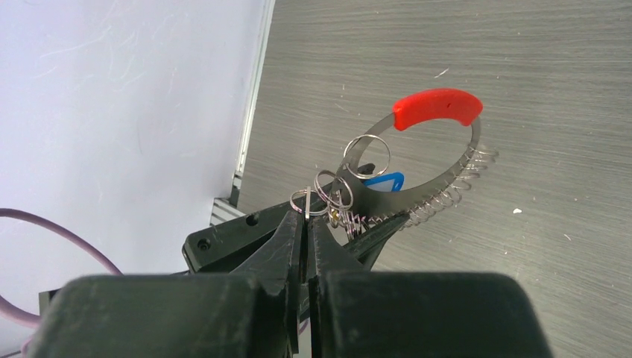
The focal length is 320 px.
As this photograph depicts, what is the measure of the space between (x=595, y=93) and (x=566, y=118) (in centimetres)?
4.0

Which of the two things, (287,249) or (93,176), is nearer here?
(287,249)

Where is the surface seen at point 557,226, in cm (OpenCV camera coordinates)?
(33.1, 5.8, 42.9)

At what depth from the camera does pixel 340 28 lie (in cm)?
64.0

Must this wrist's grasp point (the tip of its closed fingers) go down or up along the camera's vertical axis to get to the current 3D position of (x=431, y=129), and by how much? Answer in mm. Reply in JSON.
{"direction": "up", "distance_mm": 107}

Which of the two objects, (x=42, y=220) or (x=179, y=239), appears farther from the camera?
(x=179, y=239)

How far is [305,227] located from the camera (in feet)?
0.407

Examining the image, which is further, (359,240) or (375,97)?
(375,97)

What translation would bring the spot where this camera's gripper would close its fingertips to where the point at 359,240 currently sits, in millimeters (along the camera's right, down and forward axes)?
(30, 14, 31)

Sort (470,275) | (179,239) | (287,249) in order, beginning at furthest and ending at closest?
(179,239), (287,249), (470,275)

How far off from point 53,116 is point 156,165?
0.694 ft

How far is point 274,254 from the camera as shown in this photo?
0.094 m

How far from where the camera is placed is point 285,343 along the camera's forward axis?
0.207ft

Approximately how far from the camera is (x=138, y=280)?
0.034 m

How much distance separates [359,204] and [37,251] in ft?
2.279

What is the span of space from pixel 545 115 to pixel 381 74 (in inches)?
10.47

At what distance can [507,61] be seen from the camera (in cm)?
46.5

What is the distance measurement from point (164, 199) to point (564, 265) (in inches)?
30.55

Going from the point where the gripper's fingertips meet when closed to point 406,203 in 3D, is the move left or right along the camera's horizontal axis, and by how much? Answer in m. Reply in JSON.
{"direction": "right", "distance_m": 0.057}

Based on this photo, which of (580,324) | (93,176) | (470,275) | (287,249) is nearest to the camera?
(470,275)

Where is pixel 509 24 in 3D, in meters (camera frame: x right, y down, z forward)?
(0.287, -0.231, 0.463)

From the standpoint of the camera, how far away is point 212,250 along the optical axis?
0.191 m

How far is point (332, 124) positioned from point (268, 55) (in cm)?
25.8

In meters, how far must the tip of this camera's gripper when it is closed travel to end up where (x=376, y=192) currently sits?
0.056

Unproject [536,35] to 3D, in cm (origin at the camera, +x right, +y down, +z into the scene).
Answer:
(31.3, -20.6, 44.4)

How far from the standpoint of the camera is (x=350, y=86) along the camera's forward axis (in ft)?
2.053

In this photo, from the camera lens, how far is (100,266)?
0.698 metres
